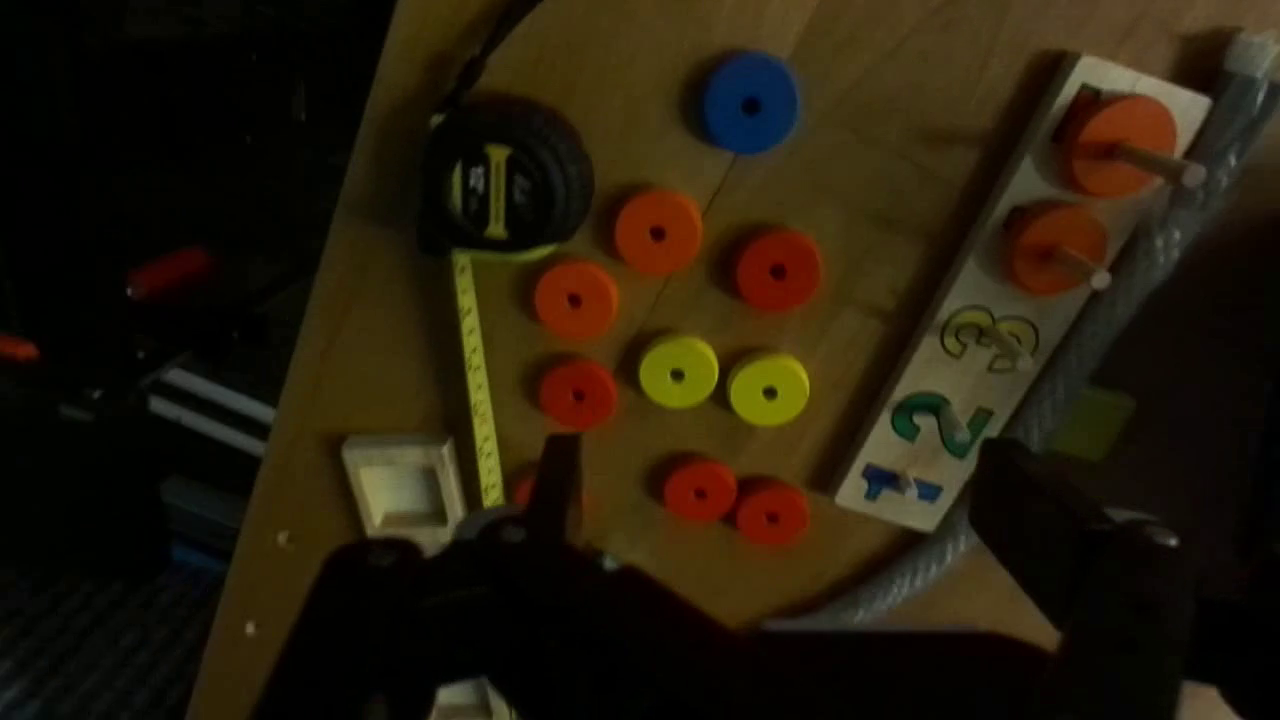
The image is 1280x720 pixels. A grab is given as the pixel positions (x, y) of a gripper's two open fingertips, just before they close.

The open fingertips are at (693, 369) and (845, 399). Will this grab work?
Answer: No

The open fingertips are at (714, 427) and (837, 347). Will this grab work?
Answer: Yes

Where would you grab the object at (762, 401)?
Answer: [[765, 440], [770, 323]]

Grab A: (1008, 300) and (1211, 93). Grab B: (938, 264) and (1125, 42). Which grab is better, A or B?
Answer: A

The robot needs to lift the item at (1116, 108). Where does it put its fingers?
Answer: [[1049, 305], [1166, 94]]

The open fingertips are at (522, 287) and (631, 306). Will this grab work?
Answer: Yes

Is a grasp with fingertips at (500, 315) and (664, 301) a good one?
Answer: Yes

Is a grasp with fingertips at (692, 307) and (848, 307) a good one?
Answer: No

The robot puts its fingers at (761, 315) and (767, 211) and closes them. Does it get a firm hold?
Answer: Yes

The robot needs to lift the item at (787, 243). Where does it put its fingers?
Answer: [[708, 282], [847, 247]]

